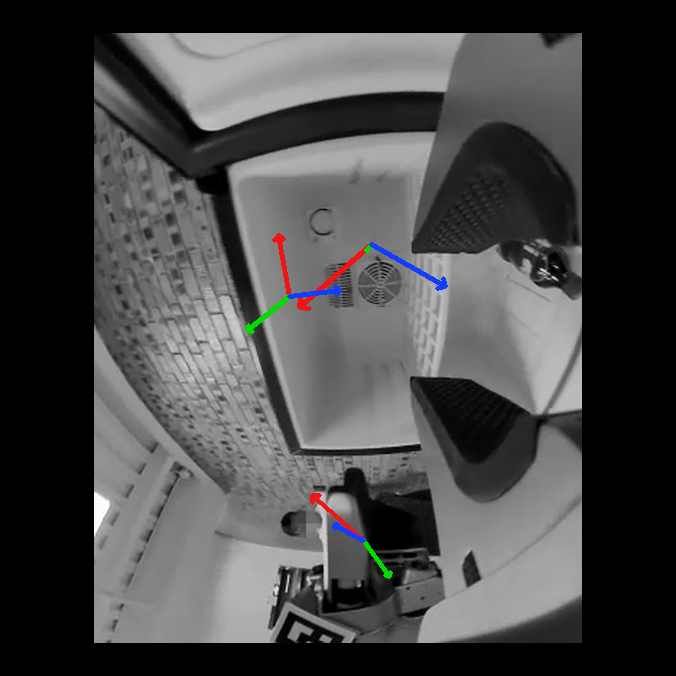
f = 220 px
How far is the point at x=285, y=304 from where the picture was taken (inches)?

10.2

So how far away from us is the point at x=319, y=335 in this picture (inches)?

17.9

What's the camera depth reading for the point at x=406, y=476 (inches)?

59.6

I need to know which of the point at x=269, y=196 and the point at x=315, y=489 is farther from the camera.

point at x=315, y=489

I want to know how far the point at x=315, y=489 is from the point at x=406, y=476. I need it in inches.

28.9

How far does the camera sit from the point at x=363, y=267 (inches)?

15.3

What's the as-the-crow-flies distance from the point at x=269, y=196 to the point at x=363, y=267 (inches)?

9.0

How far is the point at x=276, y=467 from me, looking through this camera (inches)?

56.4

